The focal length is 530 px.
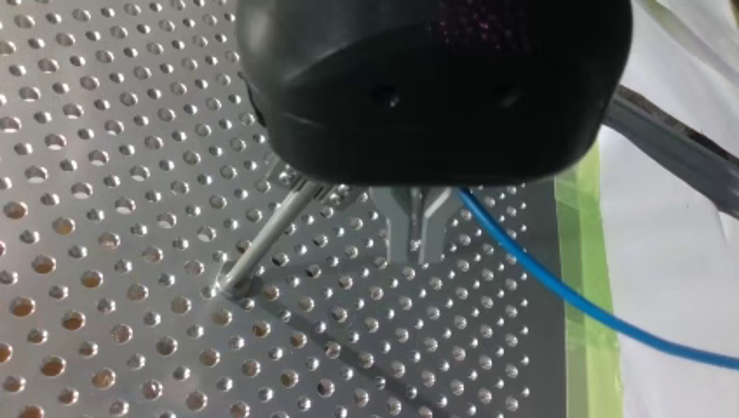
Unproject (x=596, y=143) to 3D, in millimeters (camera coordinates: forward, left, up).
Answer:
(476, -198, 73)

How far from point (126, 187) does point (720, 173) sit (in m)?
0.61

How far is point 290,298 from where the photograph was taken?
282 millimetres

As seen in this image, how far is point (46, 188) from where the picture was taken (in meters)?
0.25

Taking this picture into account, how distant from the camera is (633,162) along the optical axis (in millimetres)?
494

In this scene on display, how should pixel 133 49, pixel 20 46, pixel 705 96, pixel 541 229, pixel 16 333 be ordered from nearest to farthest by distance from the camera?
pixel 16 333
pixel 20 46
pixel 133 49
pixel 541 229
pixel 705 96

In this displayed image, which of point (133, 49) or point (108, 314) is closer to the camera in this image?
point (108, 314)

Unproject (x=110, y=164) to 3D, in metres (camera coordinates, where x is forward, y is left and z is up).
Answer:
(0.266, 0.132, 0.031)

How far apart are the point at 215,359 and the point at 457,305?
6.01 inches

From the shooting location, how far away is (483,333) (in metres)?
0.34

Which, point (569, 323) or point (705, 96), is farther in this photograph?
point (705, 96)

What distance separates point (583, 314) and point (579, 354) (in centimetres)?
3.2

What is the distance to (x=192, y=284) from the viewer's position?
261 mm

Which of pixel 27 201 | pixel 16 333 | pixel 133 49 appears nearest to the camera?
pixel 16 333

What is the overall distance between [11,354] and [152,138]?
124 millimetres

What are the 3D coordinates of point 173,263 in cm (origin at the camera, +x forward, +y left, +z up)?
(26.1, 9.9, -1.9)

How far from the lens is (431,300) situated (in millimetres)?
326

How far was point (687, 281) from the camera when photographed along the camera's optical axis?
467mm

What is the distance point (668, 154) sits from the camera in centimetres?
55.8

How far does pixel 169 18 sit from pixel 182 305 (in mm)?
177

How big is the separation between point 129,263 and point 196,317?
0.04 m

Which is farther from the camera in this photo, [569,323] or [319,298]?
[569,323]

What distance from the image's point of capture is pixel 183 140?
290 millimetres
